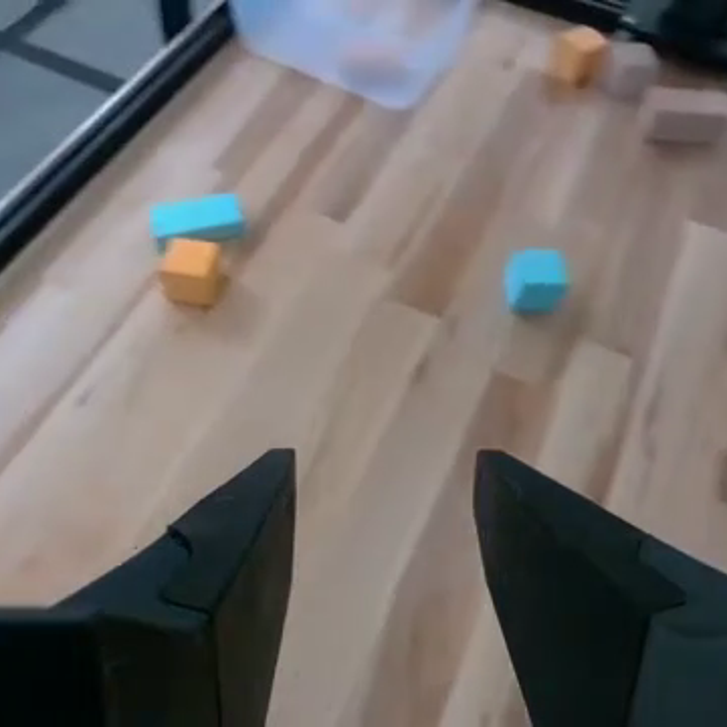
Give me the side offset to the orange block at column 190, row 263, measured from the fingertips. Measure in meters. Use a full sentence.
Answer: Relative to the jaws, the side-to-side position of the orange block at column 190, row 263 is 0.102 m left.
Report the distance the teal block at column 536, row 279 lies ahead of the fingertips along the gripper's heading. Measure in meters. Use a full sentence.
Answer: Along the tool axis, the teal block at column 536, row 279 sits beyond the tool tip by 0.314 m.
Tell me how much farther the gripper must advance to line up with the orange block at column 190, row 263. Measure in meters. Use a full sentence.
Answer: In the pointing direction, the distance still to close between the jaws and the orange block at column 190, row 263 is 0.312 m.
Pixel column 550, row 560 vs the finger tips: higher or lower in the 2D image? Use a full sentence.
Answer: Pixel column 550, row 560 is lower in the 2D image.
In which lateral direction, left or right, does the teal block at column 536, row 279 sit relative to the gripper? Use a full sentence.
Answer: Relative to the gripper, the teal block at column 536, row 279 is on the right.
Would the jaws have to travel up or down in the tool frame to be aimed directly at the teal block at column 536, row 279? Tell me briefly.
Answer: Shift down.
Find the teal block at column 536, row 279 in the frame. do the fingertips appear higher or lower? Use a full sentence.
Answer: In the frame, the fingertips appear lower than the teal block at column 536, row 279.
